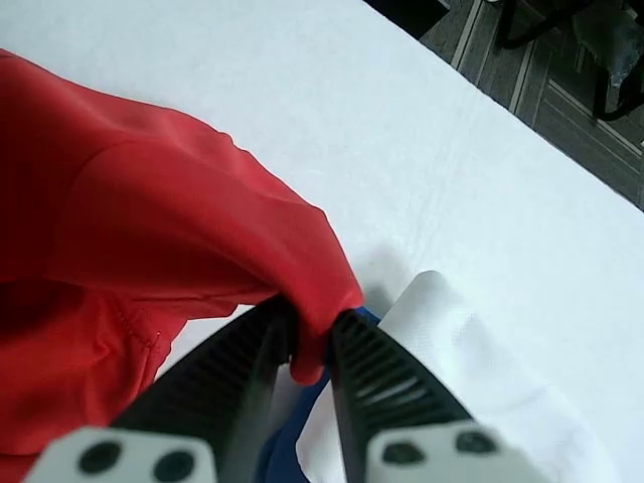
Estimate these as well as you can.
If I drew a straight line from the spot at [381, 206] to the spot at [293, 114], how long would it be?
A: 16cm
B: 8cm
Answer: B
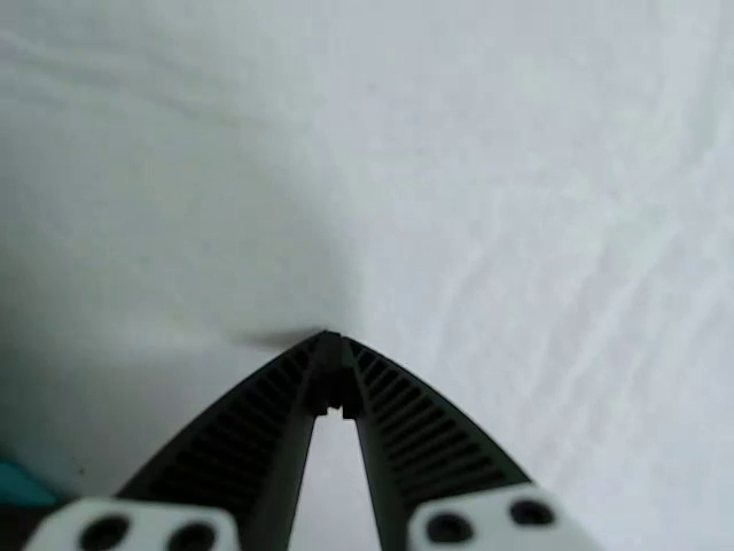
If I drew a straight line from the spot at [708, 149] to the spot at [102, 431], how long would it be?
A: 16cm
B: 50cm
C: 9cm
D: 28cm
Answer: A
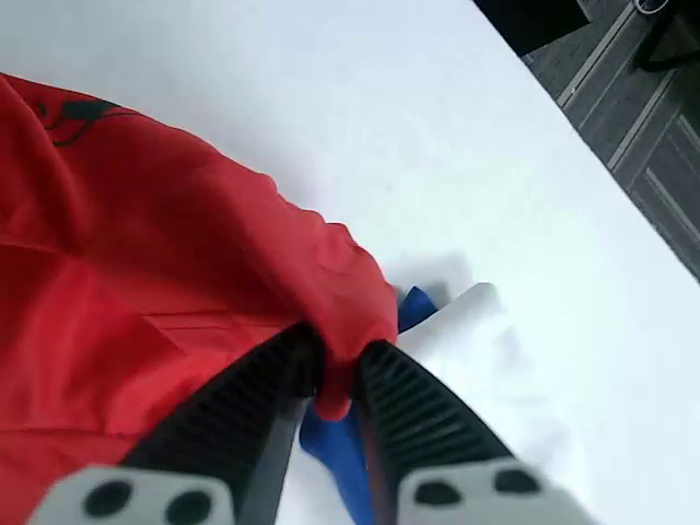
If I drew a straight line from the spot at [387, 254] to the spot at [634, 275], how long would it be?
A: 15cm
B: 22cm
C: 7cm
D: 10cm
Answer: B
